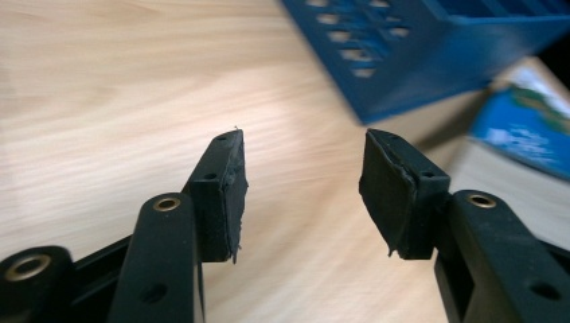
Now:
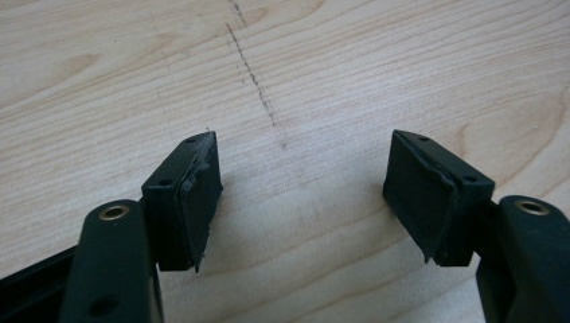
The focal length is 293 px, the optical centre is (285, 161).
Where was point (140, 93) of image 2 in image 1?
out of view
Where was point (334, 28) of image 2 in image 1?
[114, 121]
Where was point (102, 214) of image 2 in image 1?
on the gripper
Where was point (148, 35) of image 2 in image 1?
out of view
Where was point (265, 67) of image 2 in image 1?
[24, 159]
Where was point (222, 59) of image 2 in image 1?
out of view
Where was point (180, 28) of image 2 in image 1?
out of view
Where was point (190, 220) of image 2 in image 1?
on the gripper
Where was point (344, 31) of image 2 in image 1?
[124, 125]
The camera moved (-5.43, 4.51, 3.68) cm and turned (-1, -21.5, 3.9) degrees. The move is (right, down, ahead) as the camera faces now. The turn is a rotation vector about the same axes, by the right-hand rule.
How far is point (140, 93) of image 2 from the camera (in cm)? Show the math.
Match in image 1: out of view, so can't triangulate
Depth by eye ~ 12.7 cm
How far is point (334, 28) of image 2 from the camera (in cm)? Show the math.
Match in image 1: (114, 121)
Lens distortion: small
Corrected for the turn = (114, 121) rotated by (1, 21.5, -3.9) degrees = (237, 128)
Parallax in y = 128 - 28 = 100 px
Pixels from centre = 128 - 161 = -33 px
Depth = (focal length * move down - pixels from centre * move ahead) / parallax = (293 * 4.51 - (-33) * 3.68) / 100 = (1321.43 - (-121.44)) / 100 = 1442.87 / 100 = 14.4 cm
